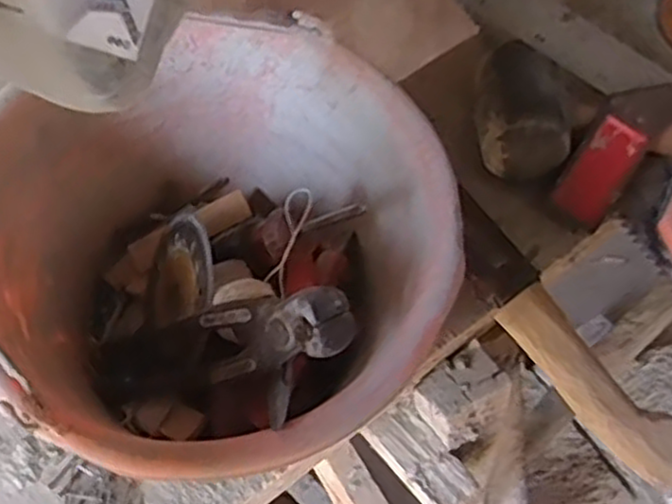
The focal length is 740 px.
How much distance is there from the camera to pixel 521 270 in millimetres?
502

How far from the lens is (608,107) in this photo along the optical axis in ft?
1.757

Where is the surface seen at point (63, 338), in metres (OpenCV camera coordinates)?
(-0.156, 0.050, 0.410)

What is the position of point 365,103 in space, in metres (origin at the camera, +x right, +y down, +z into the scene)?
(0.013, -0.076, 0.399)

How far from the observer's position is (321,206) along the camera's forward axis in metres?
0.463

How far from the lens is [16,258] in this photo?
1.238 feet

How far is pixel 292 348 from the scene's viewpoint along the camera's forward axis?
305 millimetres

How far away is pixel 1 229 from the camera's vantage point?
1.209 feet

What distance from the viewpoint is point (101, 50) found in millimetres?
261

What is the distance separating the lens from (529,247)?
0.520 metres

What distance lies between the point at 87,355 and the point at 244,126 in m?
0.168

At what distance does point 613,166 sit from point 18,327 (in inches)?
15.70

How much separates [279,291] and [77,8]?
0.169 metres

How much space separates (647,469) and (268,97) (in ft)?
1.005

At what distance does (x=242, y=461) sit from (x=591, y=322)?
4.218 ft

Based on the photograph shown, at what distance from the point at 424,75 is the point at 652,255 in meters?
0.227

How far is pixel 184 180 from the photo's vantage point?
0.475m

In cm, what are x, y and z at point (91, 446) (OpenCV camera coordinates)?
(-9.8, 7.8, 28.4)
